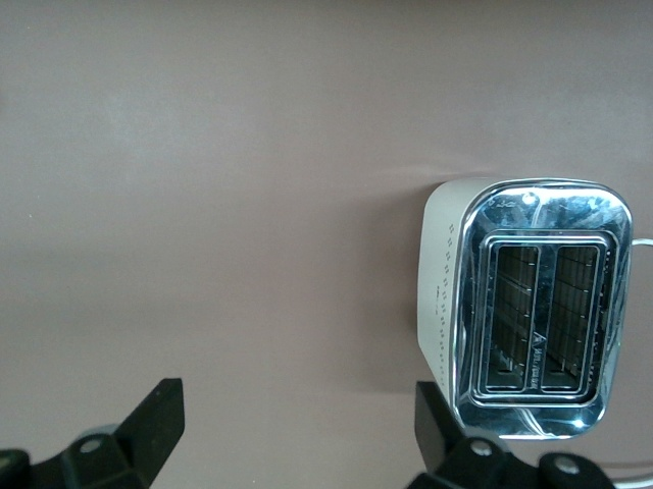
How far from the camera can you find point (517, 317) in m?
0.376

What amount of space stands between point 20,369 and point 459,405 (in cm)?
59.4

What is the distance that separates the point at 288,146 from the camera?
1.649 feet

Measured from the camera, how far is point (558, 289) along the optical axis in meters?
0.392

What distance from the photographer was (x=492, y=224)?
0.337 meters

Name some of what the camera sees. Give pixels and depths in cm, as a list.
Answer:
- toaster (531,306): 35.2 cm

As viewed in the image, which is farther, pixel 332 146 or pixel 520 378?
pixel 332 146

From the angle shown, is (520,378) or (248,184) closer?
(520,378)

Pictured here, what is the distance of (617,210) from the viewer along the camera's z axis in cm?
33.5

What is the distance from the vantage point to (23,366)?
55.8 cm

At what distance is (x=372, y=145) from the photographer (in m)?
0.501

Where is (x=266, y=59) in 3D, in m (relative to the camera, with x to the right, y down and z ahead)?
(-0.077, -0.231, 0.486)

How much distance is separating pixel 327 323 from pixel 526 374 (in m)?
0.258

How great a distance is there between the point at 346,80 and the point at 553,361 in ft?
1.289

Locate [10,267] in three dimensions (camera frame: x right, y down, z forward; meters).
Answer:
(-0.434, 0.029, 0.533)

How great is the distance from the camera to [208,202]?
0.516 meters

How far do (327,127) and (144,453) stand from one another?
43.8cm

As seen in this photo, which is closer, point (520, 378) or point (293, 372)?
point (520, 378)
